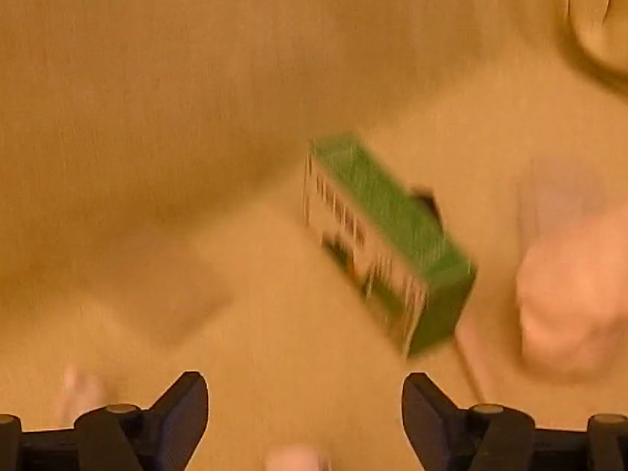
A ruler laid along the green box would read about 0.12 m.
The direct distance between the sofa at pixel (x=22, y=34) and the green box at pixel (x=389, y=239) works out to 0.18 m.
